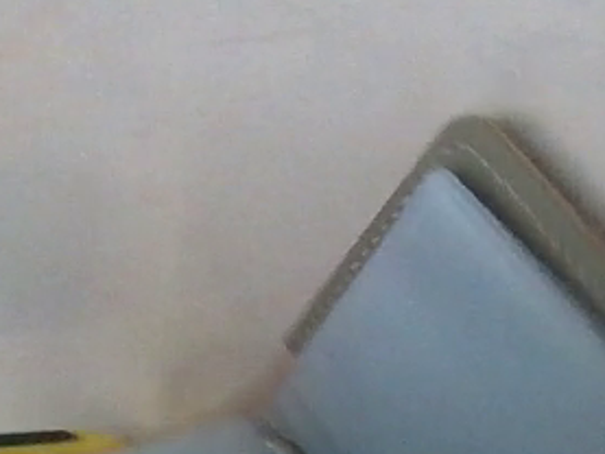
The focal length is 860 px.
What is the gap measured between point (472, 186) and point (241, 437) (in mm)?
67

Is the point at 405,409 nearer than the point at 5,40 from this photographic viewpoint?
Yes

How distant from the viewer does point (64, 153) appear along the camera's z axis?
20.3 cm

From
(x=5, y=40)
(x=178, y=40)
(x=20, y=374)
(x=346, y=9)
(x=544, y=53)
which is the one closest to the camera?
(x=544, y=53)

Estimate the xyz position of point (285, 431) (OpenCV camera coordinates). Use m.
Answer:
(-0.003, 0.040, 0.166)

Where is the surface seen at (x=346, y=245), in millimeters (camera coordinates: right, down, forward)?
(8, 3, 149)

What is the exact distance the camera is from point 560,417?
0.408ft

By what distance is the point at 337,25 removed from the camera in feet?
0.471

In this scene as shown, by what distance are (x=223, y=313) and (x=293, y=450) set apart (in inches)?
1.23

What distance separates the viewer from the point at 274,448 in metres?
0.162

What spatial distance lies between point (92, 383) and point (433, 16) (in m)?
0.128

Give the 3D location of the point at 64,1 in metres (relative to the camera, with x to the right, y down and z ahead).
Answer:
(-0.050, -0.047, 0.193)

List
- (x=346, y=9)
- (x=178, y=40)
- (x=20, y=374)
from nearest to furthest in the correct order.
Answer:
1. (x=346, y=9)
2. (x=178, y=40)
3. (x=20, y=374)

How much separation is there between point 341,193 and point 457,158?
2.4 cm

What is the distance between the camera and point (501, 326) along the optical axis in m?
0.130

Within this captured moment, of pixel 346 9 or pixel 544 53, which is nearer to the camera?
pixel 544 53

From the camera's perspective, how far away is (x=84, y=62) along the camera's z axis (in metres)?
0.192

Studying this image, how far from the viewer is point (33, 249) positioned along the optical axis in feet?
0.721

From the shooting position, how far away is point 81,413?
21.8 centimetres

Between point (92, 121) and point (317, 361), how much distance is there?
77 mm

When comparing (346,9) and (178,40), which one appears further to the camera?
(178,40)

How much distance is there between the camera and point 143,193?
185mm

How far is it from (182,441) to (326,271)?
0.133 feet
